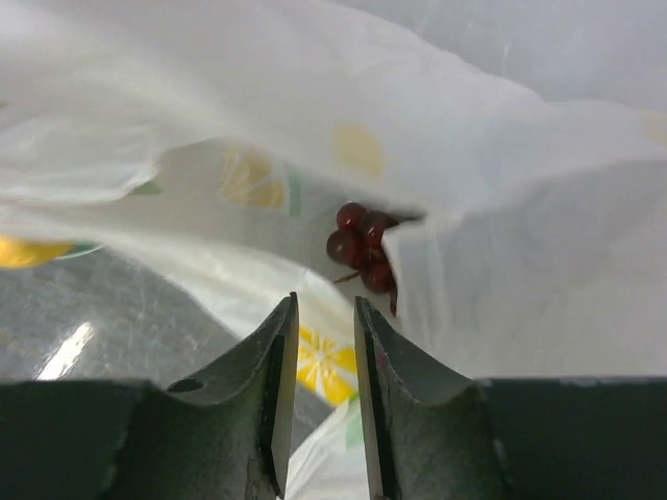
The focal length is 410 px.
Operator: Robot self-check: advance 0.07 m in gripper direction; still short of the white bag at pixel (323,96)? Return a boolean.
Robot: true
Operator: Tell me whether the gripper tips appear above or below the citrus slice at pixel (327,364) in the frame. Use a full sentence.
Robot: The gripper tips appear above the citrus slice at pixel (327,364) in the frame.
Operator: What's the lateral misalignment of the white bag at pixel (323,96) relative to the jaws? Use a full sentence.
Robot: I need to move sideways to line up with the white bag at pixel (323,96), and the move is 0.002 m to the left.
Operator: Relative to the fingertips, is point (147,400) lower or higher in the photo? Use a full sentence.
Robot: In the photo, point (147,400) appears lower than the fingertips.
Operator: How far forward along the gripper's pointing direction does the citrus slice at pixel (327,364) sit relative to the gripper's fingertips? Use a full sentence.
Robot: To be level with the citrus slice at pixel (327,364), the gripper must still advance 0.007 m.
